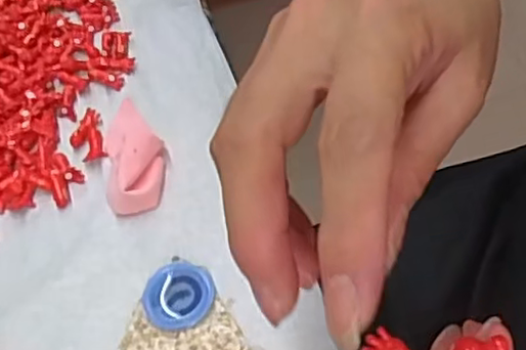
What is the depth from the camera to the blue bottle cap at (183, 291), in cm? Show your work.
Edges: (142, 295), (216, 295)
True span parallel to the image plane ≈ 3.2 cm
Span in the image = 216 - 142 = 74 px
Focal length ≈ 660 px
Distance from the camera = focal length · true span / span in the image = 660 · 3.2 / 74 = 28.5 cm
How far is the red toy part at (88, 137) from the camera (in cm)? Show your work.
Edges: (88, 107), (96, 160)
True span parallel to the image plane ≈ 2.8 cm
Span in the image = √((96 - 88)² + (160 - 107)²) = 54 px
Distance from the camera = focal length · true span / span in the image = 660 · 2.8 / 54 = 34.2 cm
